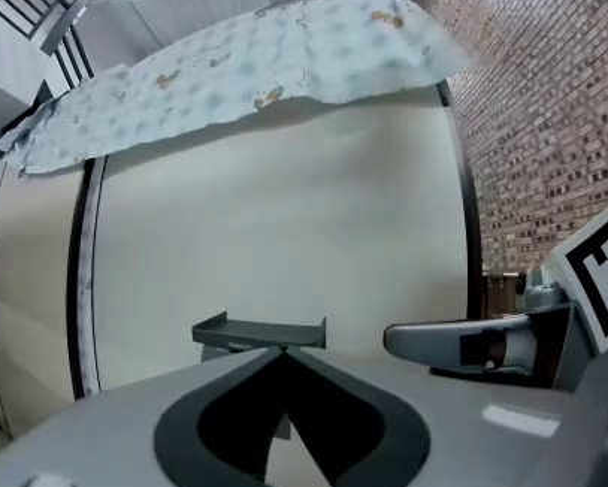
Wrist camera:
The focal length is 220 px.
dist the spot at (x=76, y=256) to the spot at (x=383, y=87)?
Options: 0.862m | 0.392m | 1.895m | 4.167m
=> 0.862m
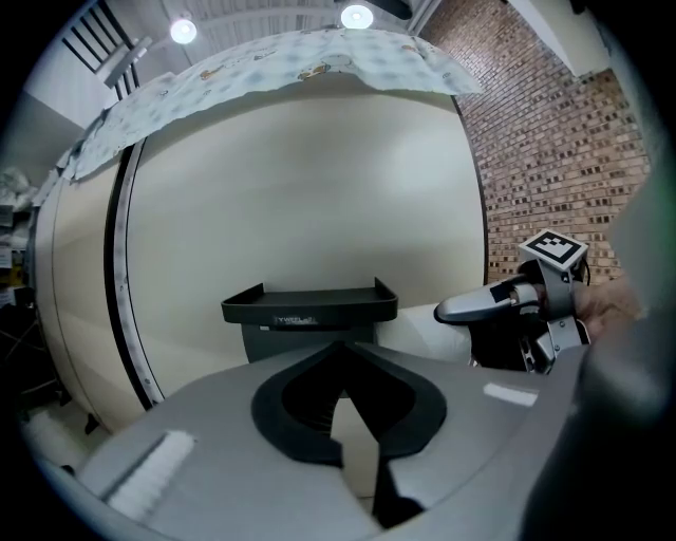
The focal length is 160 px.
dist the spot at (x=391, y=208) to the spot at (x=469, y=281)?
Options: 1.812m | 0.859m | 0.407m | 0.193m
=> 0.193m
